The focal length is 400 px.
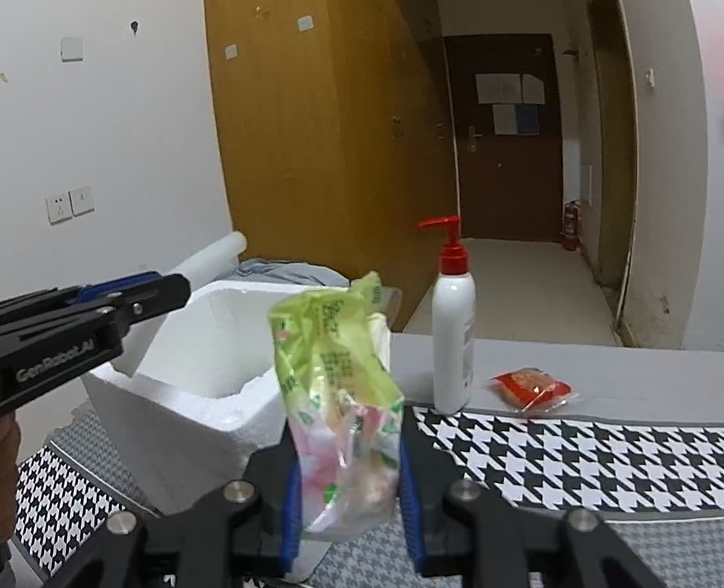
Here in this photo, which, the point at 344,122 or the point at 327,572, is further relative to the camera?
the point at 344,122

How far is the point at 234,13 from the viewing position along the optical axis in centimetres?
128.7

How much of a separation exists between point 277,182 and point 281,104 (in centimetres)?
32.5

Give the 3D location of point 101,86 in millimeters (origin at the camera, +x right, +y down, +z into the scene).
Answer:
(-867, -718, 976)

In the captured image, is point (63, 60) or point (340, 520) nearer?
point (340, 520)

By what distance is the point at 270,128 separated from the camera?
1450 millimetres

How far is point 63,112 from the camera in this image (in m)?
0.868

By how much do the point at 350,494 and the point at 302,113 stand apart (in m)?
1.499

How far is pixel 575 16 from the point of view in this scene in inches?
87.81

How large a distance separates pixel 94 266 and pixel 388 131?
1.437m

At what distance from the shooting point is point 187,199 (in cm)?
143.3

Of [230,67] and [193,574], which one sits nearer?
[193,574]

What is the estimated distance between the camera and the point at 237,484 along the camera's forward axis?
0.078m

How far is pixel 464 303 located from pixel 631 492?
239 mm

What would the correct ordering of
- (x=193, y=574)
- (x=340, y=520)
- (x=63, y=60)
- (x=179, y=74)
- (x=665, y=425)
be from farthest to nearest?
(x=179, y=74) > (x=63, y=60) > (x=665, y=425) > (x=340, y=520) > (x=193, y=574)

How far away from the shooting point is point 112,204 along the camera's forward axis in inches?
43.62

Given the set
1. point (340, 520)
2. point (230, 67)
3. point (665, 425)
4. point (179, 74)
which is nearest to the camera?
point (340, 520)

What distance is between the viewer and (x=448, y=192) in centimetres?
329.8

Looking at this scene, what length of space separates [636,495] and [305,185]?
145.7 centimetres

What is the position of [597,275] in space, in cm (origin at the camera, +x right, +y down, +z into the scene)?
(171.7, -15.8, 250.3)

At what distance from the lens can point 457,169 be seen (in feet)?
11.967

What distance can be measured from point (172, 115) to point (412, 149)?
1398 millimetres

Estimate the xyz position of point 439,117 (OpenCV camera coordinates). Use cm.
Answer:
(63.4, -144.5, 295.9)
